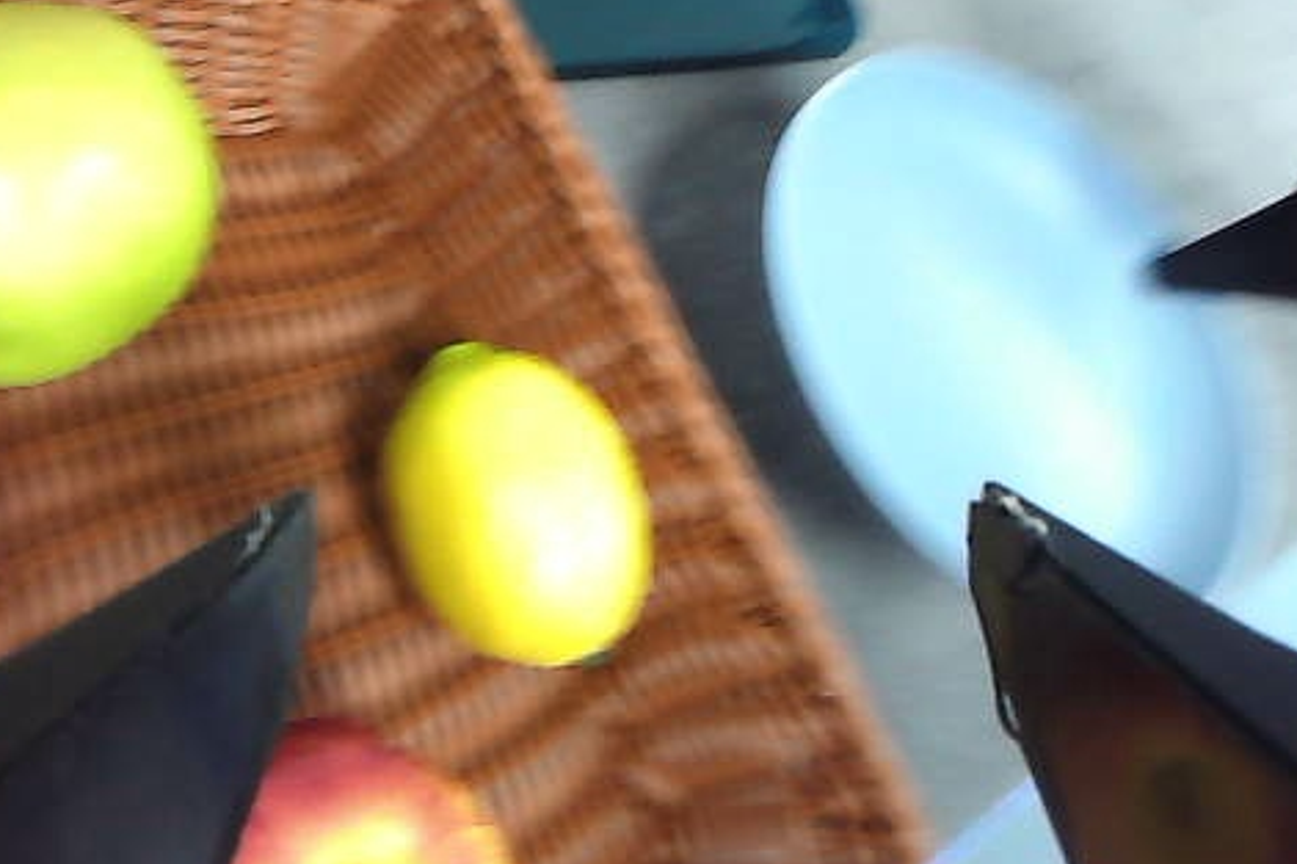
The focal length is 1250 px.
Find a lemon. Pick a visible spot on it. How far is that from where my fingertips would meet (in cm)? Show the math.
Where the fingertips would meet: pixel (657, 579), depth: about 12.3 cm
Lemon: pixel (520, 501), depth: about 28.4 cm
Ahead = object depth - fingertip depth = 28.4 - 12.3 = 16.1 cm
Right of the fingertips: about -3.0 cm
Down from the fingertips: about 2.1 cm
Distance = sqrt(ahead^2 + right^2 + down^2) = sqrt(16.1^2 + (-3.0)^2 + 2.1^2) = 16.5 cm
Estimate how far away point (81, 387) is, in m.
0.291
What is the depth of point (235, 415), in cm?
31.1
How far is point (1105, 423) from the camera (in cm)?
48.6
